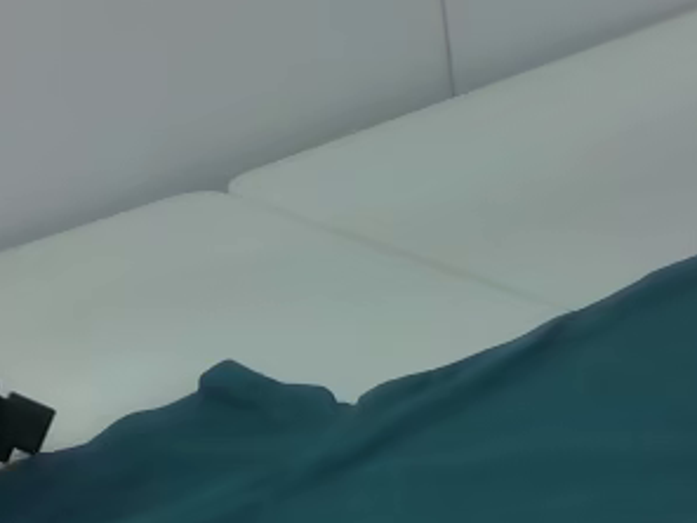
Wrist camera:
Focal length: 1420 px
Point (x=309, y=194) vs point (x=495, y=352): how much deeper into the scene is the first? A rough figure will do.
273 millimeters
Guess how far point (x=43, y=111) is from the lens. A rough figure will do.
896 millimeters
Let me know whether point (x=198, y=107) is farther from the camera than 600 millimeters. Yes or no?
yes
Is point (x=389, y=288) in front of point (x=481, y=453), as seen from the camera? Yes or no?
no
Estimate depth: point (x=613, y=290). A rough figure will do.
659 millimeters
